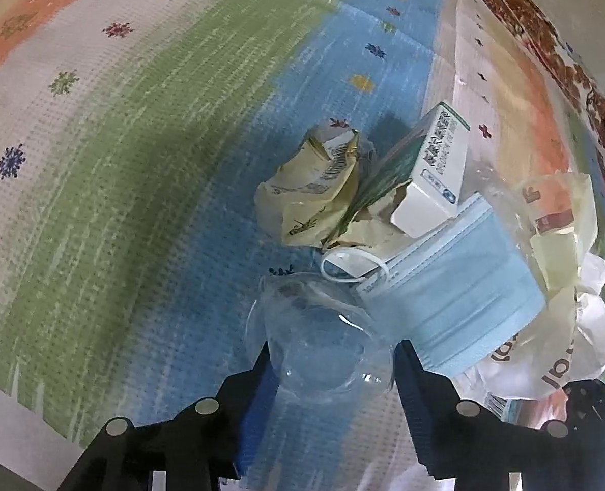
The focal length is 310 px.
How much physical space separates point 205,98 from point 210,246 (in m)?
0.094

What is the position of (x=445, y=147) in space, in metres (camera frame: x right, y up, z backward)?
(0.065, 0.047, -0.130)

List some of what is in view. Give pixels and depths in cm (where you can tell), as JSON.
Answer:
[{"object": "striped patterned cloth", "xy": [129, 152], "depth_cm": 14.6}, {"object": "crumpled yellow wrapper", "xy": [305, 192], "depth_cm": 14.1}, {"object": "blue face mask", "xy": [465, 289], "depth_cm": 13.0}, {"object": "clear plastic cup", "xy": [322, 340]}]

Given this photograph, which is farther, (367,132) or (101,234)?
(367,132)

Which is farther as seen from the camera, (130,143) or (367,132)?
(367,132)

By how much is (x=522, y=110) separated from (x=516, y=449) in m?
0.471

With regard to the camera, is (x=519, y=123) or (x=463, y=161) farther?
(x=519, y=123)

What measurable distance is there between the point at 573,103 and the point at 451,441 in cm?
94.6

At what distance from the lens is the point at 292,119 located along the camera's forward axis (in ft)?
0.622

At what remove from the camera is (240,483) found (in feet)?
0.401

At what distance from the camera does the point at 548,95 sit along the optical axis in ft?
1.463

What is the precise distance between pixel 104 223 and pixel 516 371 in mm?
254

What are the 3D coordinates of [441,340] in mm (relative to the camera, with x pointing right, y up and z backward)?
(65, -44, -131)

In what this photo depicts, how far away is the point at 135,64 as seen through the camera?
159 mm

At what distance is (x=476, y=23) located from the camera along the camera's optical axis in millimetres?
378

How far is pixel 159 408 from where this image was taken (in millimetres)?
120

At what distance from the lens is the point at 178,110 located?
0.162 m

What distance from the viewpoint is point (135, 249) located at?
13.6 cm
